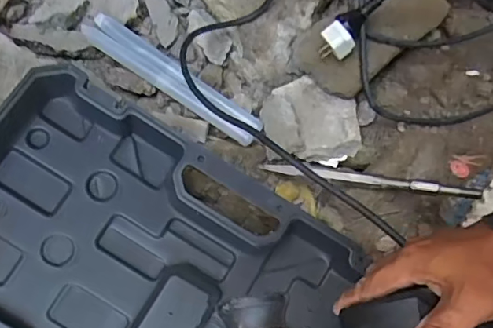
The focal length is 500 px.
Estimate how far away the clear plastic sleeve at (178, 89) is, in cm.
72.5
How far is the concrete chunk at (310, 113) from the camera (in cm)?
69.3
